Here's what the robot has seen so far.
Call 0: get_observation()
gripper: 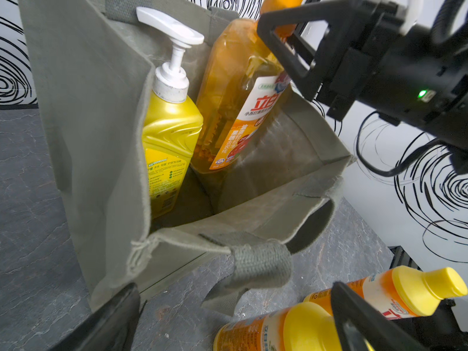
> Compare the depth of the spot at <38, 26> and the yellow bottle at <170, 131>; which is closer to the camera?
spot at <38, 26>
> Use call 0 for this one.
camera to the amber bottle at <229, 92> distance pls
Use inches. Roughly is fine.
9
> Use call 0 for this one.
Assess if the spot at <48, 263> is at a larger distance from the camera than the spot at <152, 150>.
Yes
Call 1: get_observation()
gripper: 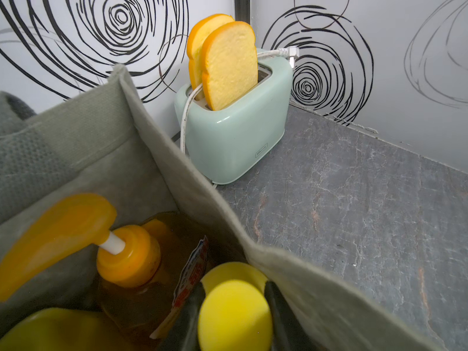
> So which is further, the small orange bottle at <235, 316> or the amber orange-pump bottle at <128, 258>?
amber orange-pump bottle
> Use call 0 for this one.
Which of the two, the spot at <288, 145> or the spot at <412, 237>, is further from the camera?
spot at <412, 237>
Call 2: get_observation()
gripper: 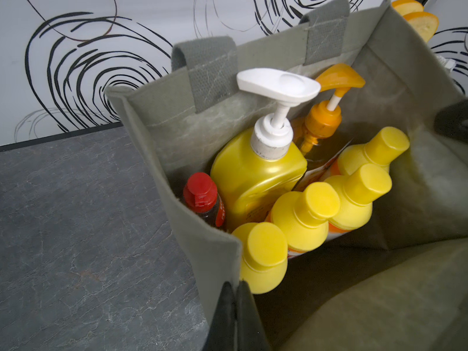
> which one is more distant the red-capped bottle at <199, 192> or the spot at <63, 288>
spot at <63, 288>
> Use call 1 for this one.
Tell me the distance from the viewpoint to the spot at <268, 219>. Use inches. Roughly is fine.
15
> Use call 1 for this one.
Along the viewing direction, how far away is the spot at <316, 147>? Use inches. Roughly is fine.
18
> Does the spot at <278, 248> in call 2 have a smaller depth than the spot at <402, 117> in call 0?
Yes
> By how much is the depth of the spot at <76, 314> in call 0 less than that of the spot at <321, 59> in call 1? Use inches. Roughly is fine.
9
